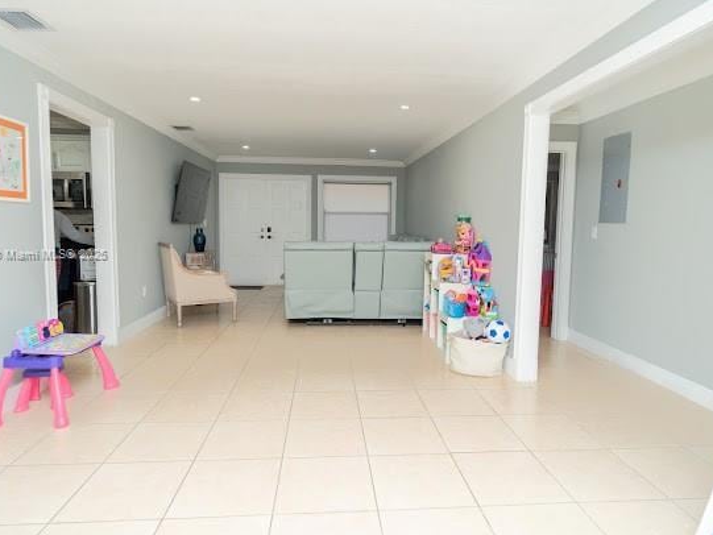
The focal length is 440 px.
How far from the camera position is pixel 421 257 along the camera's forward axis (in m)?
4.87

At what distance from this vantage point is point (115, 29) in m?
2.50

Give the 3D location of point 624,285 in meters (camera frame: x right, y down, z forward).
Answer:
(2.20, 0.14, 3.73)

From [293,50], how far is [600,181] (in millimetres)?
2957

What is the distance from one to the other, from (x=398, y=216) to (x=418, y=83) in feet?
15.2

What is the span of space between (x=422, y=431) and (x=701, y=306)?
2055 mm

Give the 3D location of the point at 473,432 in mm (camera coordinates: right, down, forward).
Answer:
(643, 913, 2487)

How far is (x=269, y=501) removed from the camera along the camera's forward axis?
1.82 metres

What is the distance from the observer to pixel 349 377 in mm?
3328

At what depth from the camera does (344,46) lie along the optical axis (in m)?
2.77

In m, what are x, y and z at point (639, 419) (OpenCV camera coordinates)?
(1.68, 0.90, 2.71)

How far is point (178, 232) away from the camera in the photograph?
5766mm

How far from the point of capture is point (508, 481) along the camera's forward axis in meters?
2.02

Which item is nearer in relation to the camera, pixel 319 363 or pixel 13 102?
pixel 13 102

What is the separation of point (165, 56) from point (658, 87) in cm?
356

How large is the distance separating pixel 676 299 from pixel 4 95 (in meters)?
4.56

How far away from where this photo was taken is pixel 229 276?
785cm

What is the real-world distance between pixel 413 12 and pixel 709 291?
8.34 ft

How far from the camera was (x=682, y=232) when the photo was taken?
313 centimetres

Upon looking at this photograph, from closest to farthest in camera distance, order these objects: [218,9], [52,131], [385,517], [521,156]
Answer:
[385,517] → [218,9] → [521,156] → [52,131]

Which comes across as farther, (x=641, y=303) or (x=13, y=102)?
(x=641, y=303)

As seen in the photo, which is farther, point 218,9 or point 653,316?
point 653,316

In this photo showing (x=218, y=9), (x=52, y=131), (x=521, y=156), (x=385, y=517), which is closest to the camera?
(x=385, y=517)
